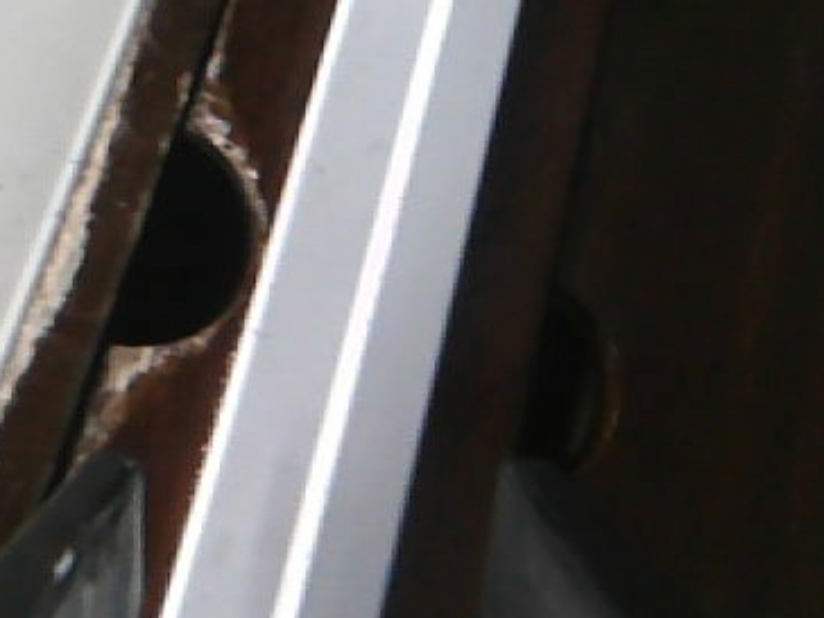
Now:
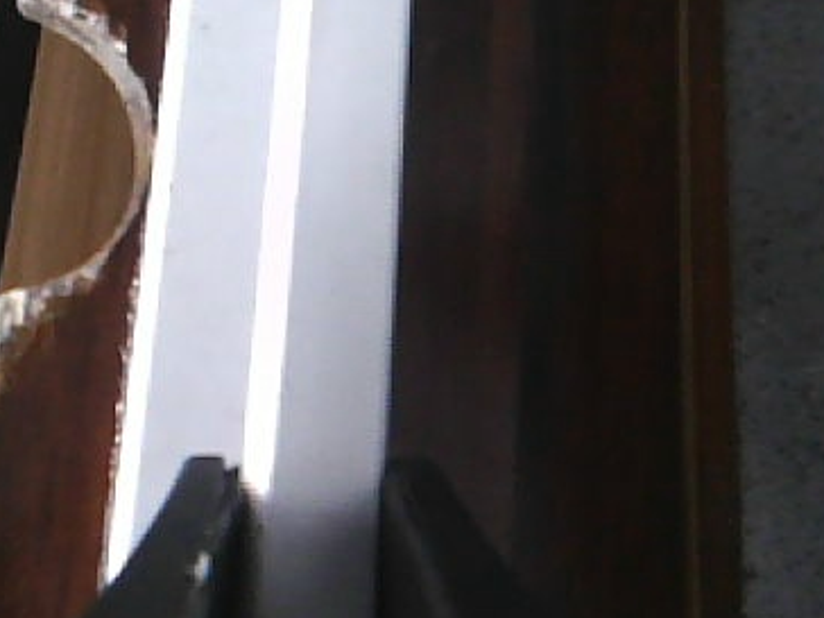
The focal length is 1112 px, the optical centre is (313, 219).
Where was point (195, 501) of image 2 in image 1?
on the gripper
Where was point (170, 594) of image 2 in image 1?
on the gripper
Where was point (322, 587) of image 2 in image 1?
moved
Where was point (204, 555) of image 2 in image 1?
on the gripper
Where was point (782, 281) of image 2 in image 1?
out of view
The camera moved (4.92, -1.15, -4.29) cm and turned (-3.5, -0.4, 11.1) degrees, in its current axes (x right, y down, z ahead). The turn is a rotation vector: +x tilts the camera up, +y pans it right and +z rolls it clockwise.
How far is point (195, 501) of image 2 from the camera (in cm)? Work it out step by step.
Same point in image 1: it moves with the camera, so can't triangulate
Depth by eye ≈ 9.9 cm
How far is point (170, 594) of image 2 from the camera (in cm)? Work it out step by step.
Same point in image 1: it moves with the camera, so can't triangulate
Depth by eye ≈ 8.4 cm
